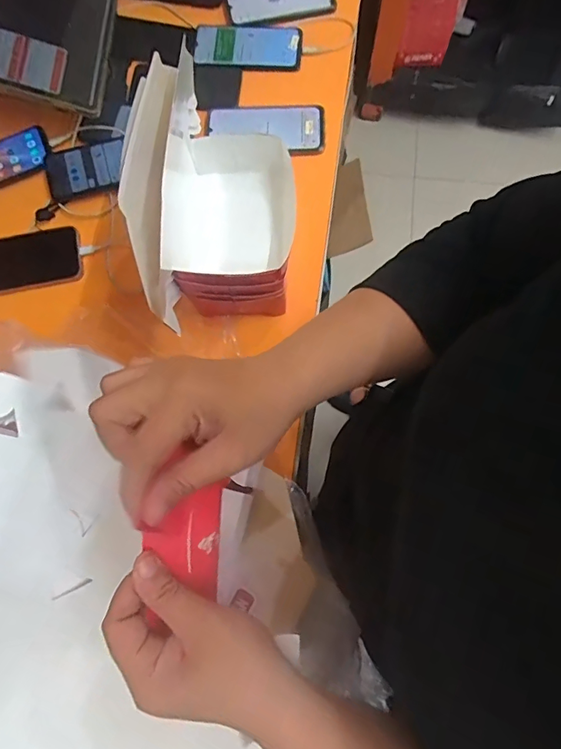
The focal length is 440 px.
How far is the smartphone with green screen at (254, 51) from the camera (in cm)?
68.8
